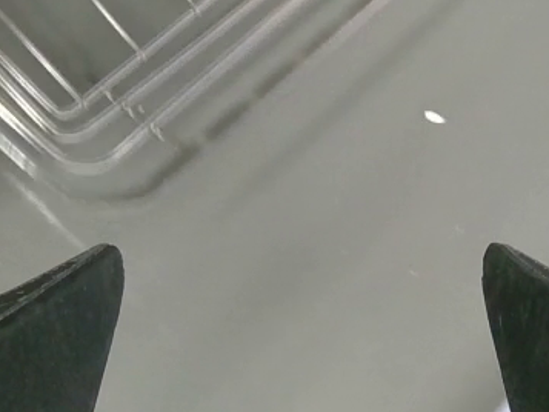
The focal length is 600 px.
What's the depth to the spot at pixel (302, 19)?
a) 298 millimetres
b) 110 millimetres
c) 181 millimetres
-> a
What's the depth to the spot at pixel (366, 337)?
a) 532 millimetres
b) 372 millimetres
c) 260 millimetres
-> b
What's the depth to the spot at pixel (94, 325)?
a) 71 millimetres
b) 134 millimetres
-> b
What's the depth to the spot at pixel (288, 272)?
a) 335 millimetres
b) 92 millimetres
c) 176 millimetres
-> a
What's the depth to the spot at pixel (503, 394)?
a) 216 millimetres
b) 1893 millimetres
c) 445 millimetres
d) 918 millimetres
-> c
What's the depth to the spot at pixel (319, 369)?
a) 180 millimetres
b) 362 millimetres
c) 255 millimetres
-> b
